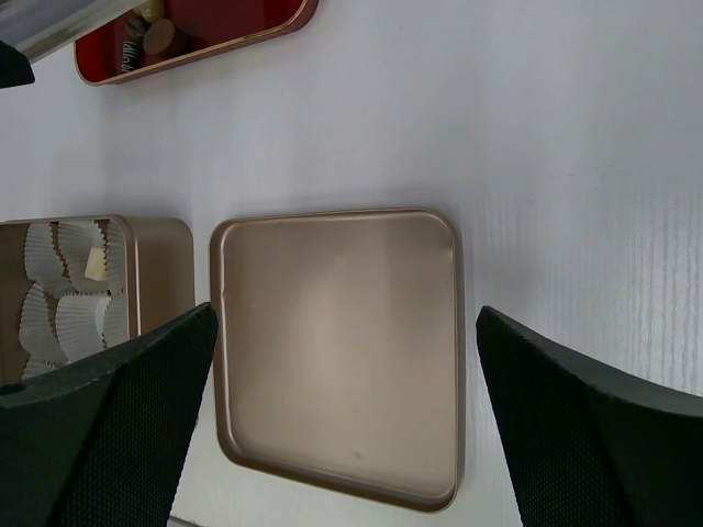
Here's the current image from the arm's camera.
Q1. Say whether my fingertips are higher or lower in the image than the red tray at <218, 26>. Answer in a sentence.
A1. The fingertips are lower in the image.

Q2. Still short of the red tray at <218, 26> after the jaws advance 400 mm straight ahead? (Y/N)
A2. N

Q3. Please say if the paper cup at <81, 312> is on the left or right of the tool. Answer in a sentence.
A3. Aligning the TCP with the paper cup at <81, 312> requires a shift to the left.

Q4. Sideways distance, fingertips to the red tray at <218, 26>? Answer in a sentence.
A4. I need to move sideways to line up with the red tray at <218, 26>, and the move is 100 mm left.

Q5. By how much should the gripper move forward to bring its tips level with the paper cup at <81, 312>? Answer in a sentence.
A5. In the gripper's forward direction, the gap from the tips to the paper cup at <81, 312> measures 117 mm.

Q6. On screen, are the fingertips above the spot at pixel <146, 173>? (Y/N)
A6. N.

